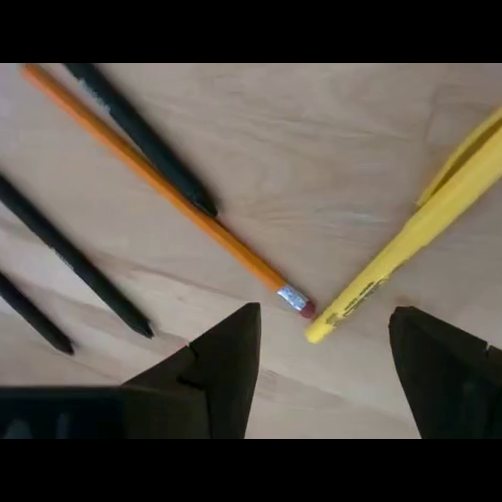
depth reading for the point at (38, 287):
27.7 centimetres.
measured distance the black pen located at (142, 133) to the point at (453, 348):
14.9 centimetres.
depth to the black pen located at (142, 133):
16.2 centimetres.
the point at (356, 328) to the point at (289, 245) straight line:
5.3 centimetres.
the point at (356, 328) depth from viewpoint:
16.7 centimetres.
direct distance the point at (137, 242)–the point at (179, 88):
9.1 centimetres.
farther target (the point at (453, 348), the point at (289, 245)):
The point at (289, 245).
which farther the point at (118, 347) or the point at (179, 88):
The point at (118, 347).
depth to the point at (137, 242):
20.6 centimetres.
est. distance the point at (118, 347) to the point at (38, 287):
7.4 centimetres.
